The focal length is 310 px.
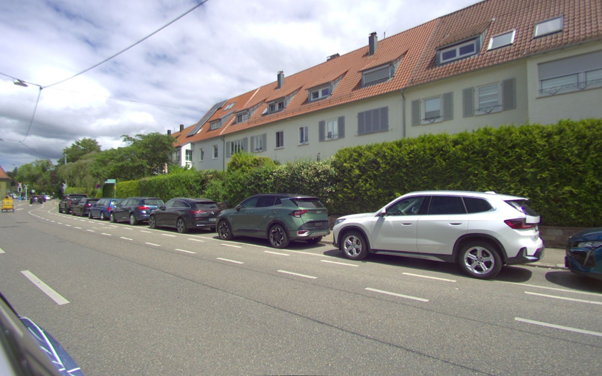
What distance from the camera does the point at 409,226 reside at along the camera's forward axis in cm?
665

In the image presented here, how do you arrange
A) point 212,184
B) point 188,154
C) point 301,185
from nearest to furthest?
point 301,185, point 212,184, point 188,154

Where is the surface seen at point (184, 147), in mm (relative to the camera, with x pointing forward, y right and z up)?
(36157, -12969, 4488)

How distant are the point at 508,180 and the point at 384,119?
39.5 feet

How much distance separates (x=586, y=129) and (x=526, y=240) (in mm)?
4662

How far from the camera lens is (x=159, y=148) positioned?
32.5m

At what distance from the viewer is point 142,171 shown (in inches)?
1263

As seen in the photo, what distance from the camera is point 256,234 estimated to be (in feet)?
32.3

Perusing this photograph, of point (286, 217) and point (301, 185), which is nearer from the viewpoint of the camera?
point (286, 217)

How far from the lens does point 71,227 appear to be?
15.5 meters

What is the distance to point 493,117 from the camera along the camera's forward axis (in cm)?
1592

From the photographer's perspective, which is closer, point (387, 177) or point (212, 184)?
point (387, 177)

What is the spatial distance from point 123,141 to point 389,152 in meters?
34.1

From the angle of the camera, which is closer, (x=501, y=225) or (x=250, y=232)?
(x=501, y=225)

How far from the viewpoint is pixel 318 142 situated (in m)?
23.9

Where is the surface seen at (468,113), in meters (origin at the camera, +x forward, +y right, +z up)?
(16.70, 9.17, 3.83)

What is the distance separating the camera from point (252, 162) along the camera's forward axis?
1616 centimetres

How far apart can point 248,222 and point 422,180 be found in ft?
19.2

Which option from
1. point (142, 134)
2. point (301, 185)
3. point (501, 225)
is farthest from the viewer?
point (142, 134)

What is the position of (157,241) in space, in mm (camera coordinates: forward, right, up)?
(10562, -4702, -1780)

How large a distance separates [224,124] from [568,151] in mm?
30992

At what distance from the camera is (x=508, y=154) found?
8.86 metres

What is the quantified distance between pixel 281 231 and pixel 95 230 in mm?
9761
